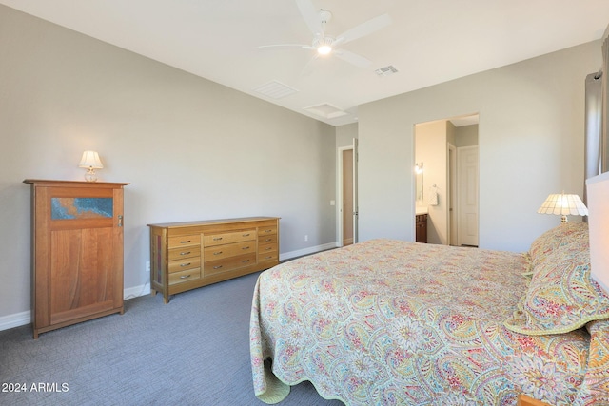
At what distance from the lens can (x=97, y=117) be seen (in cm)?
289

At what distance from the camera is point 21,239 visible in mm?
2471

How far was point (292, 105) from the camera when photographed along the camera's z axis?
485cm

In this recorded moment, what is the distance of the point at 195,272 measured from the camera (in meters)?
3.23

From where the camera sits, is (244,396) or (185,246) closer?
(244,396)

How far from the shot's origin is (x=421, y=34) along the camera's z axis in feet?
8.82

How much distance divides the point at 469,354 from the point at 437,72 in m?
3.60

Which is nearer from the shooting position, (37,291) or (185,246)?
(37,291)

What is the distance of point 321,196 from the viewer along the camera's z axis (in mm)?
5859

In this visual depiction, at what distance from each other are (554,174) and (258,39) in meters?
3.71

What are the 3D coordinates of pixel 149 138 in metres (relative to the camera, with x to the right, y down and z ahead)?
(-1.92, -0.80, 3.29)

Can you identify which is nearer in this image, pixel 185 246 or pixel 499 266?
pixel 499 266

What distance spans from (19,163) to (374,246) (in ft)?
11.2

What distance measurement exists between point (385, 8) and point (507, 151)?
2.41 m

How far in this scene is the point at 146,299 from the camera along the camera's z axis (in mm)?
3098

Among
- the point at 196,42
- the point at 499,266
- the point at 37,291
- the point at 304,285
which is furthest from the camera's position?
the point at 196,42

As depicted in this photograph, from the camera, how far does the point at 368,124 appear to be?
15.2 feet

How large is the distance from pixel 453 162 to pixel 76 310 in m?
6.96

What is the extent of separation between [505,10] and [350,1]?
1.41m

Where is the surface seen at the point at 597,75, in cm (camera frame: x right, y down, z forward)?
(277, -121, 250)

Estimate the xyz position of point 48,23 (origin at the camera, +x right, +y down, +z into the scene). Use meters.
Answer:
(-2.51, -1.76, 2.59)

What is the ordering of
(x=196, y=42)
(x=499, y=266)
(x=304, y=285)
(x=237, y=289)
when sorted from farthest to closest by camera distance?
(x=237, y=289)
(x=196, y=42)
(x=499, y=266)
(x=304, y=285)

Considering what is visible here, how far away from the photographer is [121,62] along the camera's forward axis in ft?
10.0
